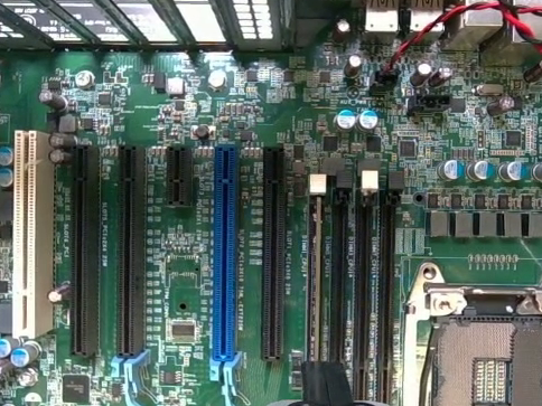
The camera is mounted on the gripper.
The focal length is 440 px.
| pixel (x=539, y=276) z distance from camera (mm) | 187 |
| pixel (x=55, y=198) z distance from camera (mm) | 197 |
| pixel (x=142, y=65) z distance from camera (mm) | 197 |
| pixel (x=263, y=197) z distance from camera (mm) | 187 |
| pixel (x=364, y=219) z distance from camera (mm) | 190 |
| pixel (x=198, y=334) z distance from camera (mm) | 196 |
